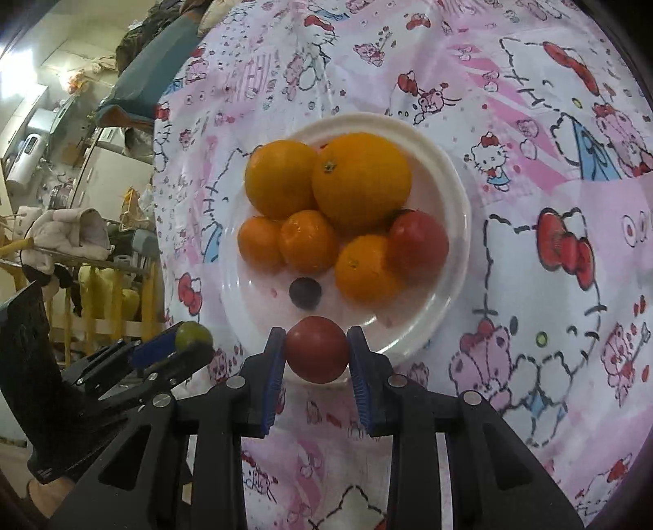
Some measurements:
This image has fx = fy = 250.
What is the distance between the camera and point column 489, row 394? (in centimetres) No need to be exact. roughly 10cm
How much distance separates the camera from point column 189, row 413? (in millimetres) roughly 65mm
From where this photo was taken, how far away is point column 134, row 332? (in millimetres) roughly 1267mm
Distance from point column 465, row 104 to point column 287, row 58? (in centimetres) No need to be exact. roughly 25cm
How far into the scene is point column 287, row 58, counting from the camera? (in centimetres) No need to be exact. roughly 24cm
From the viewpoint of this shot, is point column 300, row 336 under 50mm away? nope
